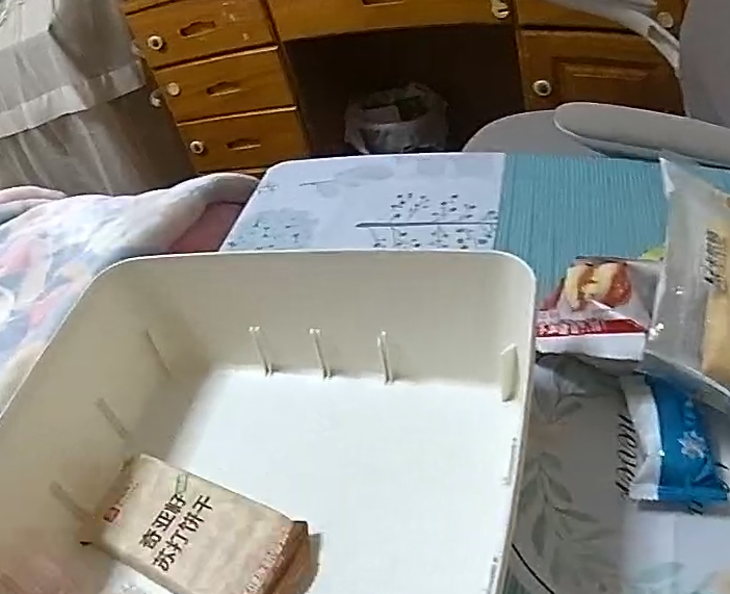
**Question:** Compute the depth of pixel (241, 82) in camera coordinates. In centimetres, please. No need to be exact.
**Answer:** approximately 139 cm

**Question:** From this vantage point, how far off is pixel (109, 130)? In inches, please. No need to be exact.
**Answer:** approximately 57 in

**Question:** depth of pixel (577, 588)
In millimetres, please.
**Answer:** approximately 254 mm

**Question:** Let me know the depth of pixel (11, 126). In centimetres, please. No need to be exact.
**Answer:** approximately 144 cm

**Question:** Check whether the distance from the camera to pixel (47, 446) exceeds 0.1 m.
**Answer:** yes

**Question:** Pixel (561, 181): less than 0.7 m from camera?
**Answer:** yes

